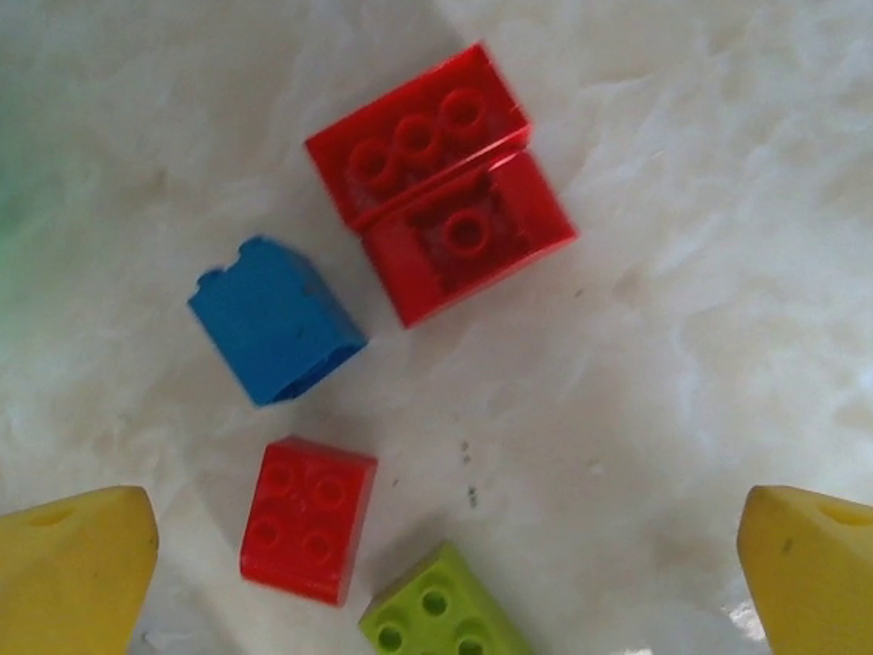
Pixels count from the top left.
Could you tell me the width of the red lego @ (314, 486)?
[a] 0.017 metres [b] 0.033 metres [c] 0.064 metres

[b]

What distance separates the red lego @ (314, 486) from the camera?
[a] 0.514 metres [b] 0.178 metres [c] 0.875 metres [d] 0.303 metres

[b]

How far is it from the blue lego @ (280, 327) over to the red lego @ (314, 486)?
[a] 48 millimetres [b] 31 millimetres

[a]

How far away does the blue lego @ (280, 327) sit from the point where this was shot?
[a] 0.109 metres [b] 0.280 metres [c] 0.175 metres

[c]

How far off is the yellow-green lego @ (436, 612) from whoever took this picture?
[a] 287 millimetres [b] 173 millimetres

[b]

